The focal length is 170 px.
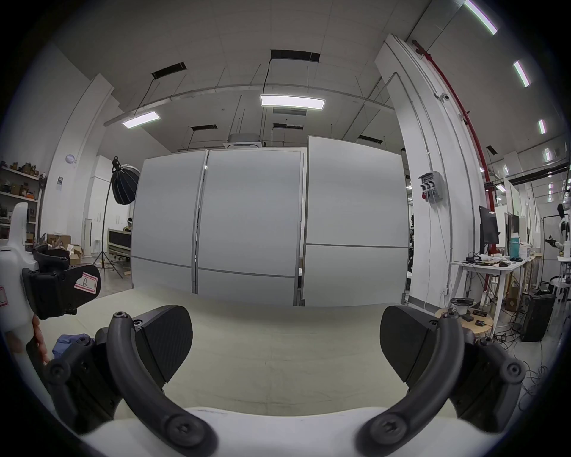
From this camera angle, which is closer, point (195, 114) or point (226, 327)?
point (226, 327)

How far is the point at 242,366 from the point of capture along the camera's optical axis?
1.467ft

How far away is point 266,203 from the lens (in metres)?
1.54

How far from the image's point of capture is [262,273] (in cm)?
149.5

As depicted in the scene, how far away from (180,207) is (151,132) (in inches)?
317.58

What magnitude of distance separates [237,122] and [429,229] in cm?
718.6

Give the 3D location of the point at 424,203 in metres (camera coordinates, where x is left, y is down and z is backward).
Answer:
(-2.009, -0.365, -1.884)

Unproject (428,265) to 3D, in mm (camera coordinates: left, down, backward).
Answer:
(-1932, 491, -1725)

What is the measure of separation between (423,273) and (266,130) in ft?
24.30

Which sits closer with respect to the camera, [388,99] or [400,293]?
[400,293]

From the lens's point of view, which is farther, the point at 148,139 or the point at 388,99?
the point at 148,139

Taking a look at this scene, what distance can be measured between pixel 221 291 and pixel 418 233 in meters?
2.70

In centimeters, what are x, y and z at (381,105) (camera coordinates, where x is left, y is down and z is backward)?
(-248.3, -317.6, -313.6)

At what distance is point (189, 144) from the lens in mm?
6994

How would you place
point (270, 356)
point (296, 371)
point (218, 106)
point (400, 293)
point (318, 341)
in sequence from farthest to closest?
point (218, 106) > point (400, 293) > point (318, 341) > point (270, 356) > point (296, 371)

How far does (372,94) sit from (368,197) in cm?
476.1

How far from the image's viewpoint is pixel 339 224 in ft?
5.01

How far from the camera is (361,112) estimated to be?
4659 millimetres

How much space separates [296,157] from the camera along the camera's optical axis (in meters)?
1.58

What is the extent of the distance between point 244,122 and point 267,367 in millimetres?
7492

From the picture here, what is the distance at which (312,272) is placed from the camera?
1.49m

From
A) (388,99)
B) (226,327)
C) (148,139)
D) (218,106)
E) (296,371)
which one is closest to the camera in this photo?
(296,371)

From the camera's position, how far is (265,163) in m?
1.57
